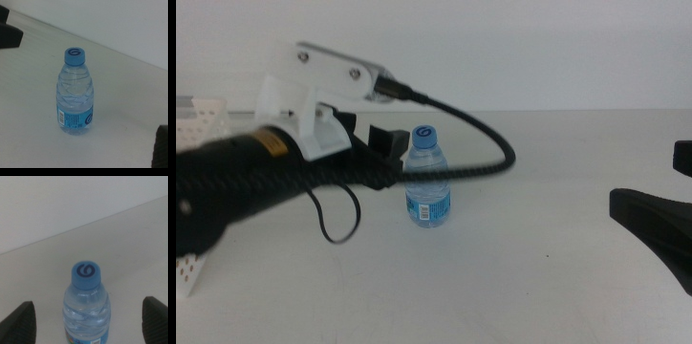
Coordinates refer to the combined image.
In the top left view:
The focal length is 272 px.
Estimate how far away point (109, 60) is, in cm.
67.3
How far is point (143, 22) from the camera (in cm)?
61.3
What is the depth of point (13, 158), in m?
0.463
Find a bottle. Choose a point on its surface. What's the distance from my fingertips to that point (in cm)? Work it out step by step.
Where the fingertips would meet: pixel (75, 142), depth ~ 11.9 cm
Bottle: pixel (76, 91), depth ~ 43.7 cm
Forward = object depth - fingertip depth = 43.7 - 11.9 = 31.8 cm
Right of the fingertips ~ 1.9 cm
Down from the fingertips ~ 0.3 cm
Distance = sqrt(forward**2 + right**2 + down**2) = sqrt(31.8**2 + 1.9**2 + 0.3**2) = 31.9 cm
